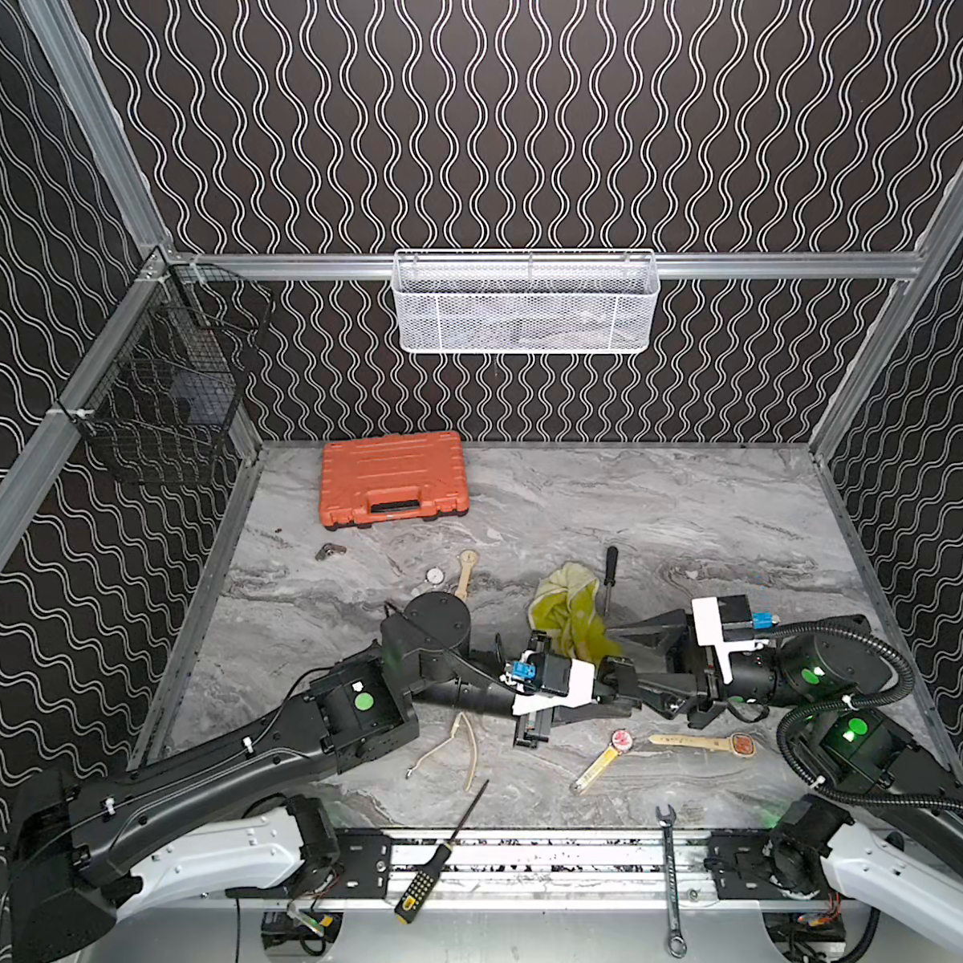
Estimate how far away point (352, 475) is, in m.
1.118
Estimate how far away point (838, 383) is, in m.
1.153
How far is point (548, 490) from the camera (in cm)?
116.2
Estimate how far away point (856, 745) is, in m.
0.533
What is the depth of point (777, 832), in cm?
67.9
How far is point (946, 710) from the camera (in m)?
0.921
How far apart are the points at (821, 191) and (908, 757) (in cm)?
78.5
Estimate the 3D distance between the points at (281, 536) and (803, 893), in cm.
93.9
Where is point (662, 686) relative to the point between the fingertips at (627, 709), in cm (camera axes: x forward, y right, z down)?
-1.4, 2.8, -2.5
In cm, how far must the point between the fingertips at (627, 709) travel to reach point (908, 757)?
24.3
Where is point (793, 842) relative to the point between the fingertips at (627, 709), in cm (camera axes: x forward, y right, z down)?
10.8, 20.4, 18.3
